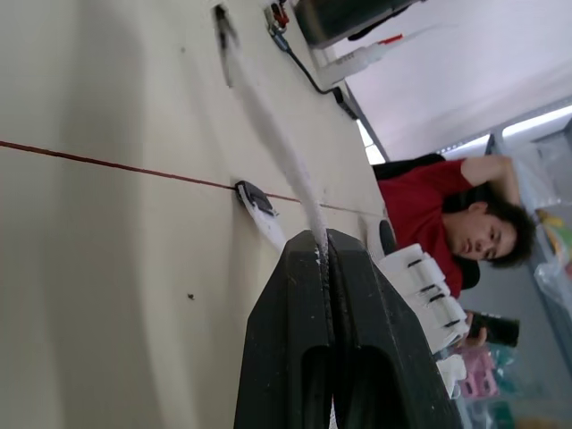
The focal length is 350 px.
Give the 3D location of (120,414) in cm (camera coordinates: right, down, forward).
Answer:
(-3.9, 4.7, 8.2)

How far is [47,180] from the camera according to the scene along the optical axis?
8.4 centimetres

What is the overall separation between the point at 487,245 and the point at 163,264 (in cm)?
109.3

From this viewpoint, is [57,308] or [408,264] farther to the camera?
[408,264]

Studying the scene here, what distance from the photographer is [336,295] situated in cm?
7.0

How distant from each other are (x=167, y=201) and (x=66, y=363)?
59mm

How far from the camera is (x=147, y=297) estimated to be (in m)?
0.10

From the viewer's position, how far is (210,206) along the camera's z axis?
0.14 m

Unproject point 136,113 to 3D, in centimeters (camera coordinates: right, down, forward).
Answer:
(-5.2, -3.5, 12.0)

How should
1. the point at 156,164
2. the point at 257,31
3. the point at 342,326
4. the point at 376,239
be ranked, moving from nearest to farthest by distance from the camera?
the point at 342,326
the point at 156,164
the point at 257,31
the point at 376,239

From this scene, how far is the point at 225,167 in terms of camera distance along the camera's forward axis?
162 mm

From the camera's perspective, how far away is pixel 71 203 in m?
0.09

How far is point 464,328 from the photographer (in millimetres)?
342

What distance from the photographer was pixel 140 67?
0.13m

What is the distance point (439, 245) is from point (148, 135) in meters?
1.01

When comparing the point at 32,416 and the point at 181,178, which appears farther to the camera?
the point at 181,178

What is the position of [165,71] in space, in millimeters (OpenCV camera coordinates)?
(-50, -59, 144)

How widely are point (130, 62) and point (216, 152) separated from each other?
50mm

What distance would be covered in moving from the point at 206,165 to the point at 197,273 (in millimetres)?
48

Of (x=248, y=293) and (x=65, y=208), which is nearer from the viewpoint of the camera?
(x=65, y=208)

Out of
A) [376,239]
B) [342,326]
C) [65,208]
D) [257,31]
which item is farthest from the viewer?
[376,239]

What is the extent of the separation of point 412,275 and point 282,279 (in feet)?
1.01

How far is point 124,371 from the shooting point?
3.39 inches
